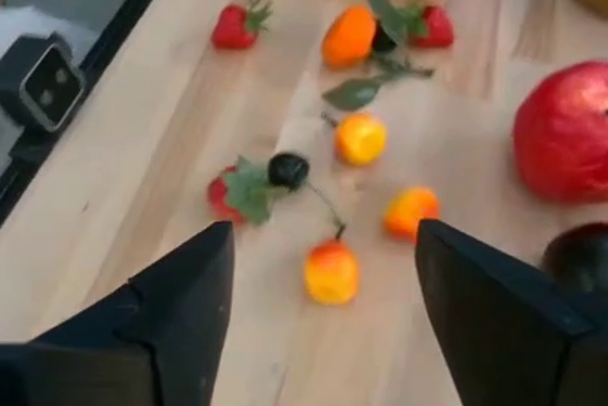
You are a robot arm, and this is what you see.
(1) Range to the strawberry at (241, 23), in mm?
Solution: Its depth is about 342 mm.
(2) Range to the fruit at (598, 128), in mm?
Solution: Its depth is about 239 mm.
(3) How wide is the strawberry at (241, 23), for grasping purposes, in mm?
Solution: Best guess: 33 mm.
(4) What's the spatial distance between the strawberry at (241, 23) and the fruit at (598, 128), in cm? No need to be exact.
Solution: Approximately 23 cm.
